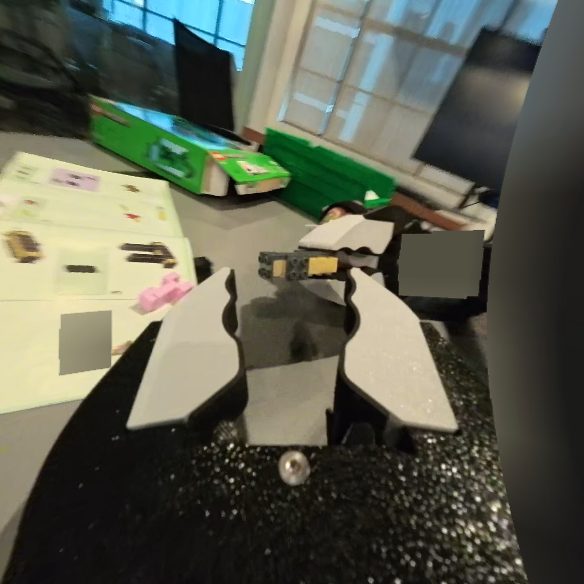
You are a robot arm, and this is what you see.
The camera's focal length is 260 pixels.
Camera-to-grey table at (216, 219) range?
The camera is separated from the grey table at (216, 219) by 40.1 centimetres.

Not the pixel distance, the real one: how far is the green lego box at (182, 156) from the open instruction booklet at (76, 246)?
The green lego box at (182, 156) and the open instruction booklet at (76, 246) are 28.1 centimetres apart.

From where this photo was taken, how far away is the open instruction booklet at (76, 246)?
Seen from the camera, the open instruction booklet at (76, 246) lies at a depth of 22.4 centimetres.

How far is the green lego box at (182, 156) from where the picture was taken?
The depth of the green lego box at (182, 156) is 43.2 centimetres.

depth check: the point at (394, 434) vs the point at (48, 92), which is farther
As for the point at (394, 434) and the point at (48, 92), the farther away is the point at (48, 92).

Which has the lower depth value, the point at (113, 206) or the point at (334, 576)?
Comparing the point at (113, 206) with the point at (334, 576), the nearer to the camera is the point at (334, 576).

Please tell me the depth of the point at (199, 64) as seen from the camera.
By my estimate, the point at (199, 64) is 116.1 centimetres from the camera.

